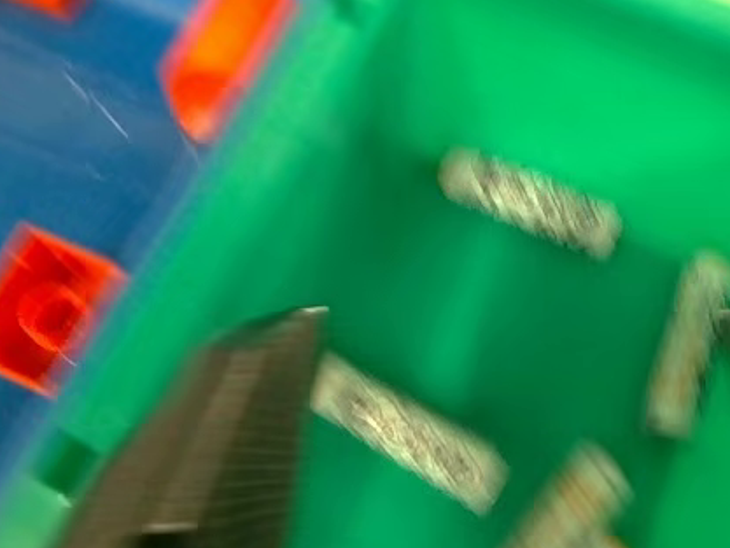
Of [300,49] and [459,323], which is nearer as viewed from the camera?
[300,49]

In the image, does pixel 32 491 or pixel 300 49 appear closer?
pixel 32 491

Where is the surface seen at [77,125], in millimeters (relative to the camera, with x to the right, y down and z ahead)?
(-88, -46, 219)

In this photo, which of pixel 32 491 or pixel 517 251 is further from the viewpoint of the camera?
pixel 517 251

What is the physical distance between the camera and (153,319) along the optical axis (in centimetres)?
11.3

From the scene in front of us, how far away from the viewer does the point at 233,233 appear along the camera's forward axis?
0.120 meters

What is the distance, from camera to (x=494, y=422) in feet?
0.629

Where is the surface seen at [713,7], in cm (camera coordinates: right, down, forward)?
(7.2, -5.5, 13.8)

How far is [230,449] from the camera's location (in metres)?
0.065

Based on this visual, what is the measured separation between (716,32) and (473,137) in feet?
0.276

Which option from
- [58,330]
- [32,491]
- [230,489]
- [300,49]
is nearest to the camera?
[230,489]

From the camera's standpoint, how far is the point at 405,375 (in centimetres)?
19.7

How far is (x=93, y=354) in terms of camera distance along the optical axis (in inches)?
4.36

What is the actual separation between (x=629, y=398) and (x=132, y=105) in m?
0.175

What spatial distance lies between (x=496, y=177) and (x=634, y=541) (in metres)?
0.112

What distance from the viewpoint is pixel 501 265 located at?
0.691 feet

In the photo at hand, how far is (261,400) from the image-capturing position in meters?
0.073

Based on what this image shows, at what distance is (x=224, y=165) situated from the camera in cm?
12.5

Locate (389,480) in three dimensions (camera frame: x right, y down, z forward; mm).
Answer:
(7, 56, 185)

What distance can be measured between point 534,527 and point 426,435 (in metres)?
0.038

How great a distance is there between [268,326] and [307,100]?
0.058 m

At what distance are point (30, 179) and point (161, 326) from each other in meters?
0.125

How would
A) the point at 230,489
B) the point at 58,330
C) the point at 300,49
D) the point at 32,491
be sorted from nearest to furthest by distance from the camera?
the point at 230,489 < the point at 32,491 < the point at 300,49 < the point at 58,330
